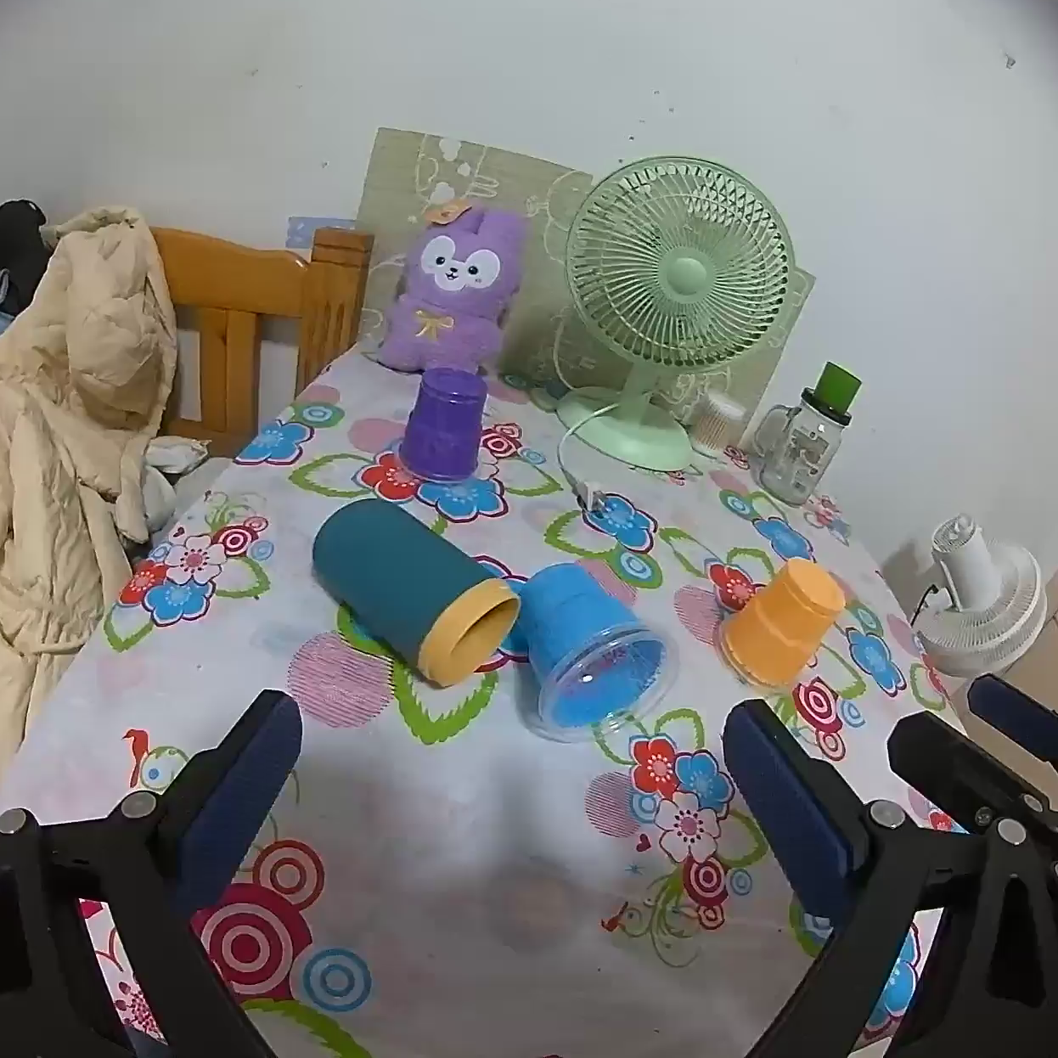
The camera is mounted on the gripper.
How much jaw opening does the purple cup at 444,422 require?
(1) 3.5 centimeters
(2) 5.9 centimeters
(2) 5.9 centimeters
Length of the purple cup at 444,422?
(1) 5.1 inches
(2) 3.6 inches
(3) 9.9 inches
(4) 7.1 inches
(2) 3.6 inches
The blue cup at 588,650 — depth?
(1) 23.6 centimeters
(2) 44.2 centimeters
(1) 23.6 centimeters
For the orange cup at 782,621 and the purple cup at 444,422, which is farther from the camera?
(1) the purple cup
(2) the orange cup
(1) the purple cup
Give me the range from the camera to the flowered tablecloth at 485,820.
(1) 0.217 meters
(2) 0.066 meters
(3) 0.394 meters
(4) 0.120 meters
(1) 0.217 meters
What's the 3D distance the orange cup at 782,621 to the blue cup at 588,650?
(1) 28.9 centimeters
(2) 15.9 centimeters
(2) 15.9 centimeters
